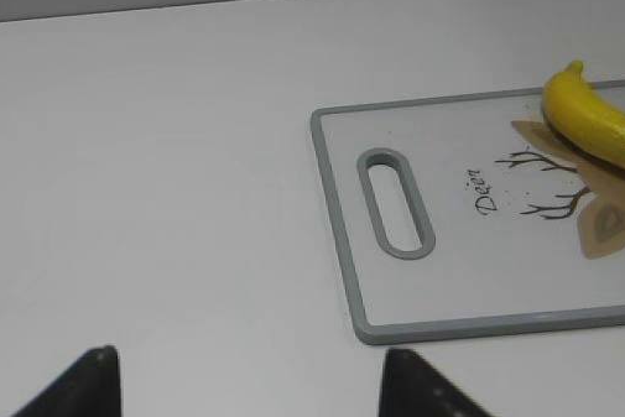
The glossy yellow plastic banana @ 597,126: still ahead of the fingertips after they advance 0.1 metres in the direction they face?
Yes.
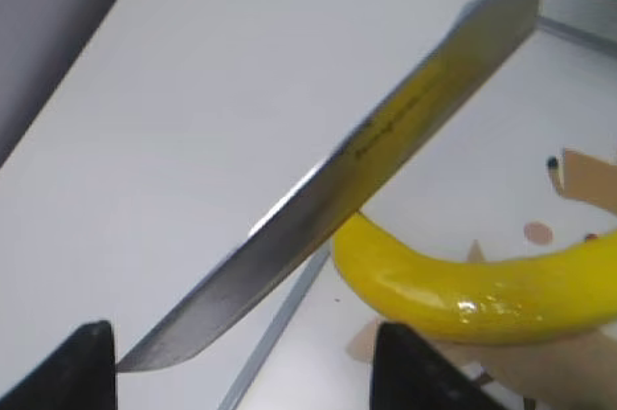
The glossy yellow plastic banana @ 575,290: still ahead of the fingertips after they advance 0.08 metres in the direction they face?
Yes.
